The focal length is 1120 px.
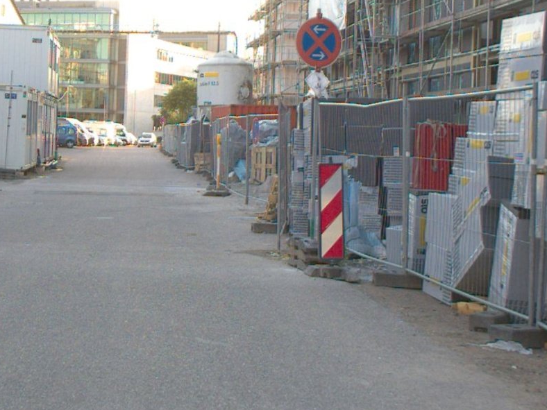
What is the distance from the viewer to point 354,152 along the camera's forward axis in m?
16.6

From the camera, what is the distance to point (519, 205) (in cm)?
967

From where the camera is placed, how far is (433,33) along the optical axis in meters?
36.0

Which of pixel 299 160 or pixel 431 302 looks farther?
pixel 299 160

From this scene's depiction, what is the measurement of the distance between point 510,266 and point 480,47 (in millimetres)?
24004

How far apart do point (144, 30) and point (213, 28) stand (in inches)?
140

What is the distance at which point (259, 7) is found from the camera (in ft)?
261

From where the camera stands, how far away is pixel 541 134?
9.40 meters

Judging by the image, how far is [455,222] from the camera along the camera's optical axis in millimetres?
11261

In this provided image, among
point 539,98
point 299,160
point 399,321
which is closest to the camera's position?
point 539,98

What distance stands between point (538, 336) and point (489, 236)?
1.39 metres

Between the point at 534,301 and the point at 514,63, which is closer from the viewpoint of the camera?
the point at 534,301

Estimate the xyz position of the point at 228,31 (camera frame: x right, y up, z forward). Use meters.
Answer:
(-2.26, 8.41, 56.68)

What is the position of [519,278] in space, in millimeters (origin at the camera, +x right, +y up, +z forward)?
(2044, -580, 9761)

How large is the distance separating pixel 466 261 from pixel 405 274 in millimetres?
1706

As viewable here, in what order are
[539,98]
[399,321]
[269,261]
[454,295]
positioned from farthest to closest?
[269,261]
[454,295]
[399,321]
[539,98]

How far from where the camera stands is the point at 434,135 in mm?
15825

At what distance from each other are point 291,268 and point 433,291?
2128mm

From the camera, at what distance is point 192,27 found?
56517 mm

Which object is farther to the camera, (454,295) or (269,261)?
(269,261)

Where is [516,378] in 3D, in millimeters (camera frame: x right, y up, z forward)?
(1605, -1094, 7824)

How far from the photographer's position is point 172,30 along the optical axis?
56.3 meters

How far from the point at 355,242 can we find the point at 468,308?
399cm
